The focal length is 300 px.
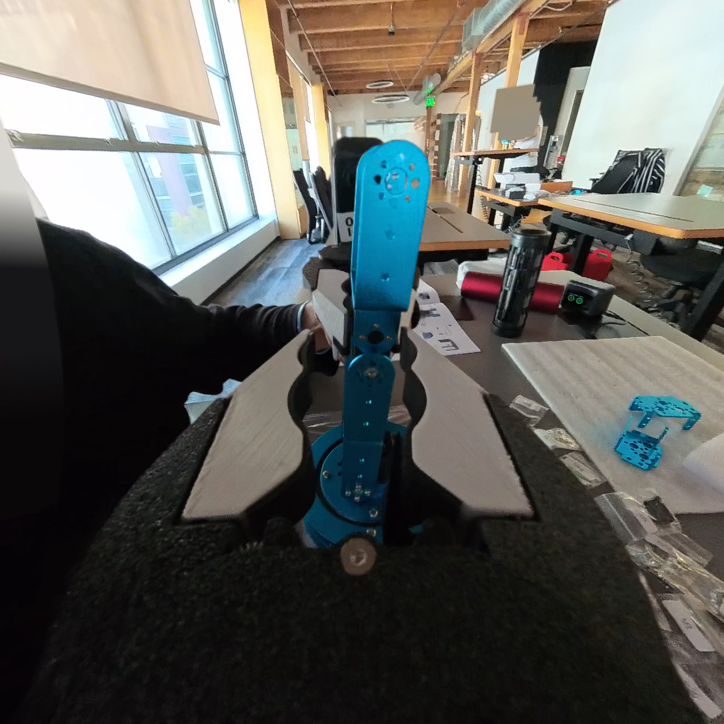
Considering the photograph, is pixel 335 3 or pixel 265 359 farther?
pixel 335 3

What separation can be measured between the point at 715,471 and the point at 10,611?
2.114 ft

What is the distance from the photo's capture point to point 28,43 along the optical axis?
1360 mm

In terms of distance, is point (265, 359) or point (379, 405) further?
point (265, 359)

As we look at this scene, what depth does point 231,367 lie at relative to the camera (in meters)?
0.438

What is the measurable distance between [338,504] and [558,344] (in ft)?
1.610

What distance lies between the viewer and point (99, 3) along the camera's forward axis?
1719 millimetres

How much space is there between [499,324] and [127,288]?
22.37 inches

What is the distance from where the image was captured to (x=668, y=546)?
25.9 centimetres

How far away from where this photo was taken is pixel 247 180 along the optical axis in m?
4.365

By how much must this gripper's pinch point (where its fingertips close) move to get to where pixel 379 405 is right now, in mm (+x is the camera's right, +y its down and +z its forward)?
(11, 41, 26)

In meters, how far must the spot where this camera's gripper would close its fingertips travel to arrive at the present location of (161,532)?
0.112

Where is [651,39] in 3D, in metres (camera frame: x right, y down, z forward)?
(3.893, -4.339, 4.081)

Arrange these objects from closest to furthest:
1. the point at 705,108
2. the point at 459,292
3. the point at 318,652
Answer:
the point at 318,652, the point at 459,292, the point at 705,108

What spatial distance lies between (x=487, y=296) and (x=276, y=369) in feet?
2.231

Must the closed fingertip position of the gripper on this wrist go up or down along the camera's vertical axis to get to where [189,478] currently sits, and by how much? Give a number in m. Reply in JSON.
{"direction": "down", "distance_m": 0.041}

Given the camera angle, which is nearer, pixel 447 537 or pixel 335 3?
pixel 447 537

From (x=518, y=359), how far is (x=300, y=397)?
19.08 inches

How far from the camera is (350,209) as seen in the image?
10.46 inches

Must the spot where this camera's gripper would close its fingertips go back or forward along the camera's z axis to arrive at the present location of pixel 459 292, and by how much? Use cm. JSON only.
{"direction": "forward", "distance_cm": 60.3}

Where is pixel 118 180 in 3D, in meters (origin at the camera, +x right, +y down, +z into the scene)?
(-1.724, -1.288, 2.155)

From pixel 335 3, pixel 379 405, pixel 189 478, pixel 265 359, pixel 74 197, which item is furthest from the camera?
pixel 335 3

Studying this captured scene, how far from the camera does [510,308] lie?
1.778 feet

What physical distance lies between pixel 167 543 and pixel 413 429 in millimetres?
59

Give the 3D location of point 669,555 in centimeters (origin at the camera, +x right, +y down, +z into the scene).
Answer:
(25.7, 16.2, 25.4)

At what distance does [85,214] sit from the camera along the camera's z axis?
74.30 inches

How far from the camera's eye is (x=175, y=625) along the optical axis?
1.72 inches
